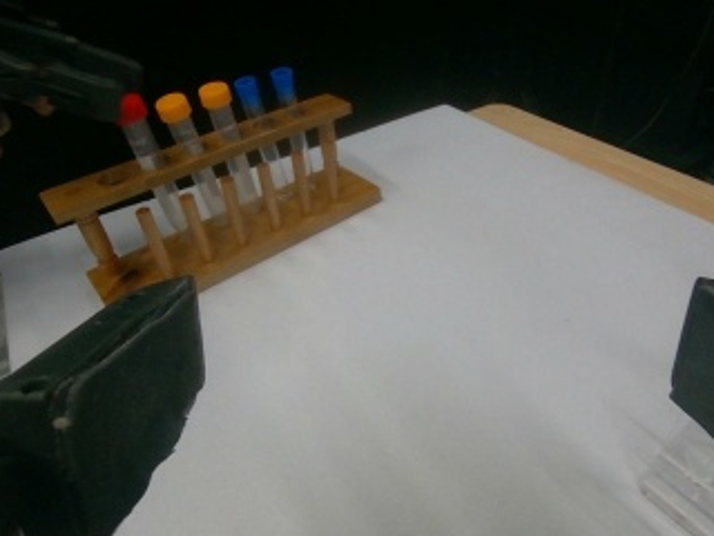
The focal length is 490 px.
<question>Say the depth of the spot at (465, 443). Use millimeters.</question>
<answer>roughly 256mm</answer>
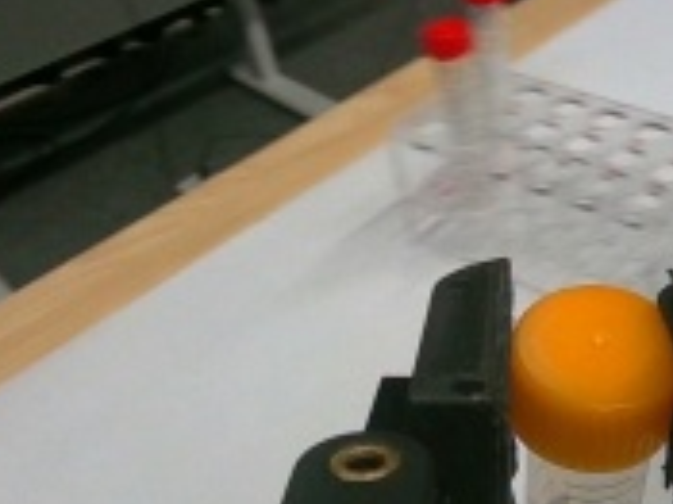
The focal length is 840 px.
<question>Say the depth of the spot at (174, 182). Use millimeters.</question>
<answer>roughly 1816mm</answer>
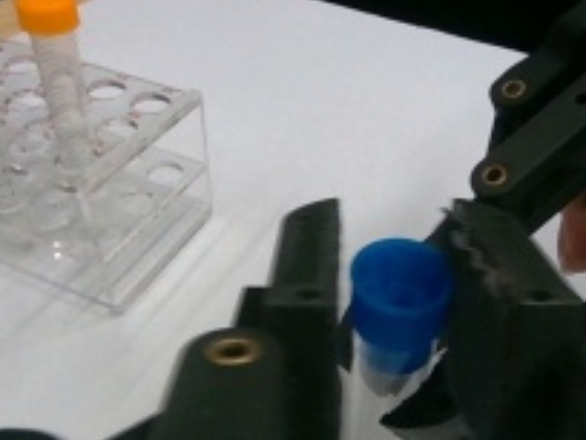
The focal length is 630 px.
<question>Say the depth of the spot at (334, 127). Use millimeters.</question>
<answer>roughly 397mm</answer>
